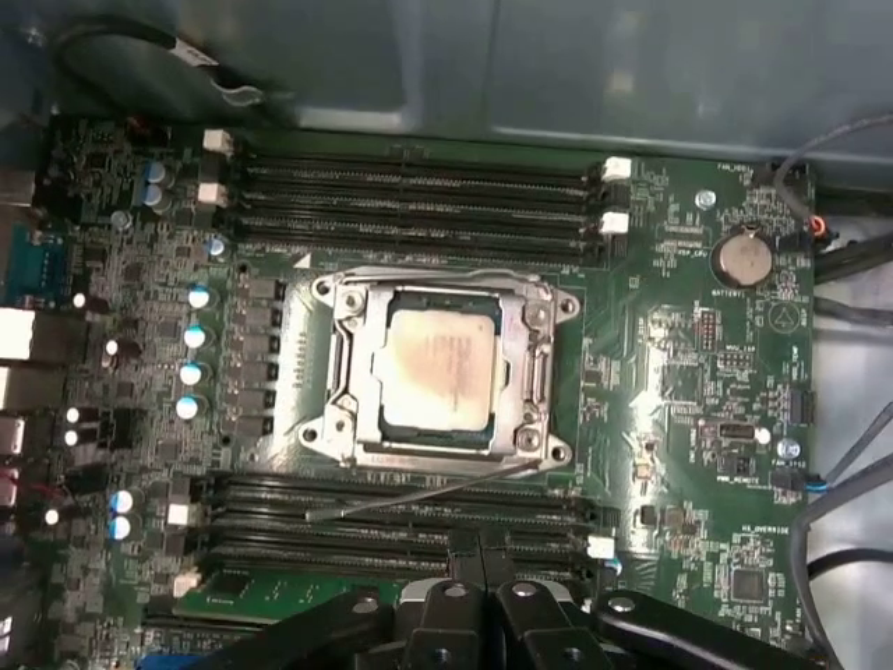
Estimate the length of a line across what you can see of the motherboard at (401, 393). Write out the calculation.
Actual size ≈ 28.4 cm
Edge pixels: (64, 393), (811, 393)
Size in pixels = 811 - 64 = 747 px
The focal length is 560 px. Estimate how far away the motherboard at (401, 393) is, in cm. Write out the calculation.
Distance from the camera = focal length × actual size / size in pixels = 560 × 28.4 / 747 = 21.3 cm
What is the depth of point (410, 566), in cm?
20.3
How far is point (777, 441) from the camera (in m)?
0.209
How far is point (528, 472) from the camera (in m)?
0.207
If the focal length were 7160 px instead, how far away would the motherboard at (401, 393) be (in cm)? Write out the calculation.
Distance from the camera = focal length × actual size / size in pixels = 7160 × 28.4 / 747 = 272.2 cm
